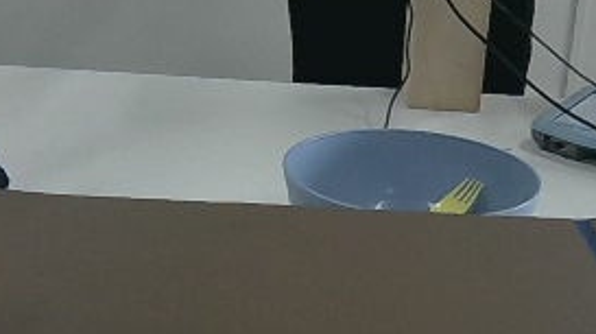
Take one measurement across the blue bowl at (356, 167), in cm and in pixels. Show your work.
Physical size ≈ 19.3 cm
Edges: (284, 166), (535, 174)
Size in pixels = √((535 − 284)² + (174 − 166)²) = 251 px
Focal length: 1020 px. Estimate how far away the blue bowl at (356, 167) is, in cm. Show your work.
Depth = focal length × physical size ÷ size in pixels = 1020 × 19.3 ÷ 251 = 78.4 cm
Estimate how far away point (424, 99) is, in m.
1.240
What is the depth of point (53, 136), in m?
1.051
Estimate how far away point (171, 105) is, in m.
1.177
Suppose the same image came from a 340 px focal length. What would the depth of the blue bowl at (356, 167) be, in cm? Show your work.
Depth = focal length × physical size ÷ size in pixels = 340 × 19.3 ÷ 251 = 26.1 cm
